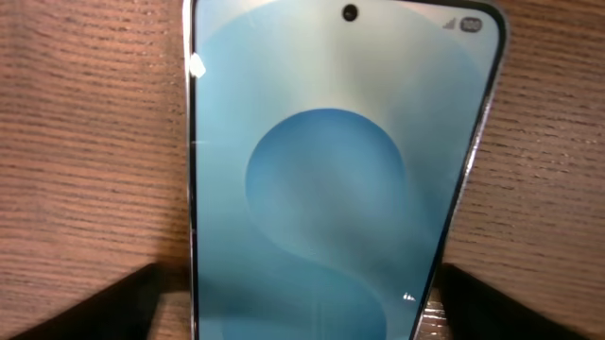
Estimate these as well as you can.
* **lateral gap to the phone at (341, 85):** 1 cm right
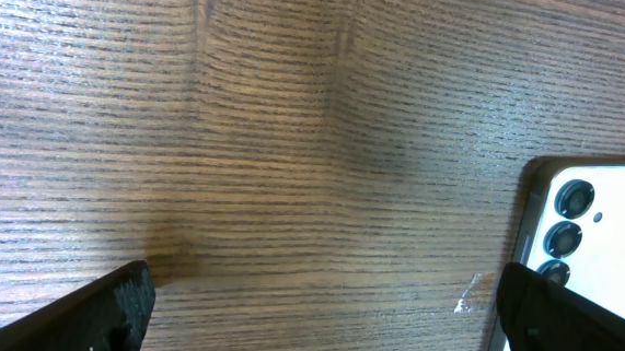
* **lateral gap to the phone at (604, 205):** 10 cm right
